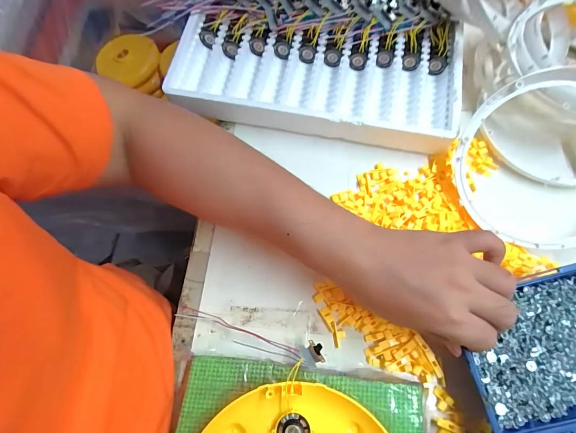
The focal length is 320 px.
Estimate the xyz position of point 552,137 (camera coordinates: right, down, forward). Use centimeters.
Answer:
(32.8, -9.7, 39.1)

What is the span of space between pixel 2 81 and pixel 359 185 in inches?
12.31

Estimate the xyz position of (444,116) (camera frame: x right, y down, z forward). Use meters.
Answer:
(0.184, -0.116, 0.374)

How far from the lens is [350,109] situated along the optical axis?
394mm

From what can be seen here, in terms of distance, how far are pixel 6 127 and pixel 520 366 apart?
411mm

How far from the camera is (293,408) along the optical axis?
0.910ft

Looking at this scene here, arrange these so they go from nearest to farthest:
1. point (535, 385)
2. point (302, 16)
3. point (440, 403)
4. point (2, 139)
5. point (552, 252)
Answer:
point (2, 139) → point (535, 385) → point (440, 403) → point (552, 252) → point (302, 16)

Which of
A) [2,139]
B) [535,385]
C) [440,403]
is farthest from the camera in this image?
[440,403]

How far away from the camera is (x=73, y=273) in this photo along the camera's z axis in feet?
0.805

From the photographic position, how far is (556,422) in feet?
0.807

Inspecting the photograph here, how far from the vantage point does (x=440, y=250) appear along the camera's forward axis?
0.250m

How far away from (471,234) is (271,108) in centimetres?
24.5

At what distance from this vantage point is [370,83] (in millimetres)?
397

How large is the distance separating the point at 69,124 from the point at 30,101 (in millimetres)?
22

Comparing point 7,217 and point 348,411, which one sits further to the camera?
point 348,411

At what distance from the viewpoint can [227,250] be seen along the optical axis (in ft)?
1.186

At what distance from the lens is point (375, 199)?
0.367m

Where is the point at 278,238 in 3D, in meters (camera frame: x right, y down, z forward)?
(-0.008, 0.018, 0.271)

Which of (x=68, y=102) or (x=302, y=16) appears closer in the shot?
(x=68, y=102)

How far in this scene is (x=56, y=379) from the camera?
0.197 m

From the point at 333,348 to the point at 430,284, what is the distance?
0.427ft

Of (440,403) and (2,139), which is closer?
(2,139)

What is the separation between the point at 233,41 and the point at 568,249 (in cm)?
45.1
